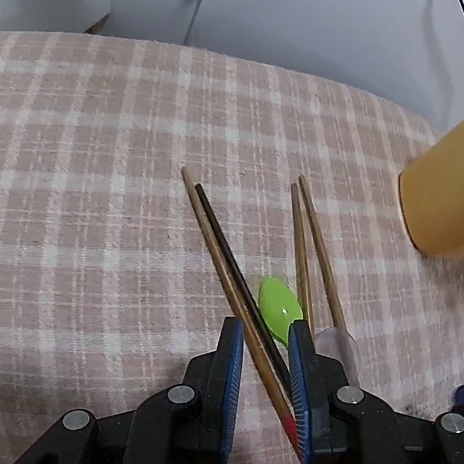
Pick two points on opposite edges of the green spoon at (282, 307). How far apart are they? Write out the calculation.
True span ≈ 2.6 cm
Opposite edges: (262, 318), (298, 300)
Apparent span = √((298 − 262)² + (318 − 300)²) = 40 px
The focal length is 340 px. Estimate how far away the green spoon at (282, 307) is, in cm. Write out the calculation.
Distance from the camera = focal length × true span ÷ apparent span = 340 × 2.6 ÷ 40 = 22.1 cm
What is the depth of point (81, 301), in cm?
17.1
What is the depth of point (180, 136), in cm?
22.6
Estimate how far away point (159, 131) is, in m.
0.22
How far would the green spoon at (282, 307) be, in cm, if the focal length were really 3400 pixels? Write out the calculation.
Distance from the camera = focal length × true span ÷ apparent span = 3400 × 2.6 ÷ 40 = 221.0 cm
